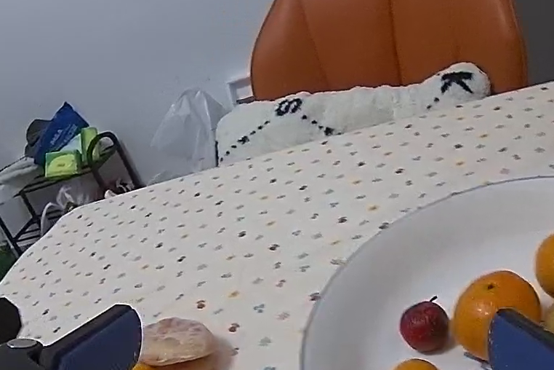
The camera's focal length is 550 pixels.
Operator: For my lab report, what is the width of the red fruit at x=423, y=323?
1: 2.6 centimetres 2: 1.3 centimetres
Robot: 1
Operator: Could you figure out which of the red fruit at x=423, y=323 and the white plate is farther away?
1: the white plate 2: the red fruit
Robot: 1
